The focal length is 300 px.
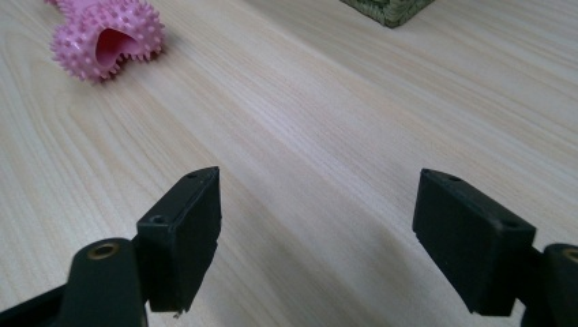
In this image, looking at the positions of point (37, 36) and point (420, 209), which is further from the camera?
point (37, 36)

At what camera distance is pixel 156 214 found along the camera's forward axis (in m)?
0.066

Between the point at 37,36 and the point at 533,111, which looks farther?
the point at 37,36

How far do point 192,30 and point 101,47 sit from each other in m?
0.053

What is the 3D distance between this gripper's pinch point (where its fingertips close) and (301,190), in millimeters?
20

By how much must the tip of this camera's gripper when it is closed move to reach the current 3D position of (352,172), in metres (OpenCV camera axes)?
(0.020, -0.002, 0.021)

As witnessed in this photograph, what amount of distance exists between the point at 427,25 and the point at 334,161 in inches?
4.18

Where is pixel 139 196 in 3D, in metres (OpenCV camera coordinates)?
(-0.069, 0.016, 0.136)

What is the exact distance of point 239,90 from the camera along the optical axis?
16.1 centimetres

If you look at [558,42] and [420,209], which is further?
[558,42]

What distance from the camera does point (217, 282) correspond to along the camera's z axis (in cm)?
11.7

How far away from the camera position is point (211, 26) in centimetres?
18.7

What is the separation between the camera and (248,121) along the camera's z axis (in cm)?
15.1

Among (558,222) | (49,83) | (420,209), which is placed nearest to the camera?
(420,209)

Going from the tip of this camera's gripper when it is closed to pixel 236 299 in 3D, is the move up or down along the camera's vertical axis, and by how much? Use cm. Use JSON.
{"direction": "down", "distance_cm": 4.6}

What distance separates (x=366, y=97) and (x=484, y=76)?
0.204 feet

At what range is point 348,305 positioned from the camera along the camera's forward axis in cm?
10.9

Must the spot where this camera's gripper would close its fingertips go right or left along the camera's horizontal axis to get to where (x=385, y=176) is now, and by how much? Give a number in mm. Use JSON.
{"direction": "right", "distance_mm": 34}

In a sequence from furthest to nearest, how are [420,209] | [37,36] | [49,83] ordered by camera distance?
[37,36], [49,83], [420,209]

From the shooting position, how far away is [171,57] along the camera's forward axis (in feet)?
0.581

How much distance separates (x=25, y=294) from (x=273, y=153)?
11.8 centimetres

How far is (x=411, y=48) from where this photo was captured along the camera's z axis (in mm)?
165

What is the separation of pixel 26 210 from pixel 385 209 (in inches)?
6.45

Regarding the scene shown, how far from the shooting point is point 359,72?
0.160 meters

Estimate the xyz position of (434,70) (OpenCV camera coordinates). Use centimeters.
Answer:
(7.7, -4.9, 15.7)

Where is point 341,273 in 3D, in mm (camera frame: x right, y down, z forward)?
(20, 43, 115)
